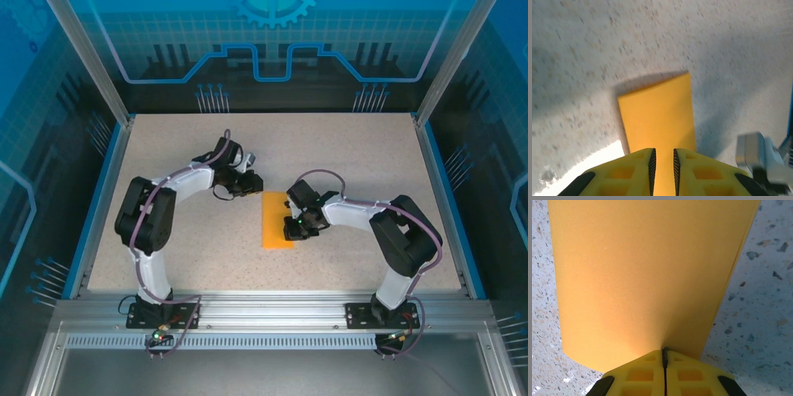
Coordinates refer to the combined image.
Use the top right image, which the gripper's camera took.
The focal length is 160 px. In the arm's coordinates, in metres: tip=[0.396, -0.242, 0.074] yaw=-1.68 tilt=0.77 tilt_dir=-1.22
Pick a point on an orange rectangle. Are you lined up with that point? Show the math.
Orange rectangle: at (658, 118)
Where the gripper would land if it went straight down: (617, 127)
Gap right in the picture ~ 0.044 m
Gap up in the picture ~ 0.000 m
Picture right, in the arm's axes = (cos(yaw), sin(yaw)) = (cos(-1.68), sin(-1.68)) = (-0.109, -0.994)
Picture up, in the arm's axes = (-sin(yaw), cos(yaw)) = (0.994, -0.109)
Move = gap right * picture right + gap up * picture up = 0.044 * (-0.109, -0.994) + 0.000 * (0.994, -0.109) = (-0.005, -0.044) m
New position = tip + move = (0.396, -0.242) + (-0.005, -0.044) = (0.391, -0.286) m
Length of the move = sqrt((-0.005)**2 + (-0.044)**2) = 0.044 m
Lined up (within 0.02 m)? 0.044 >= 0.02, so no
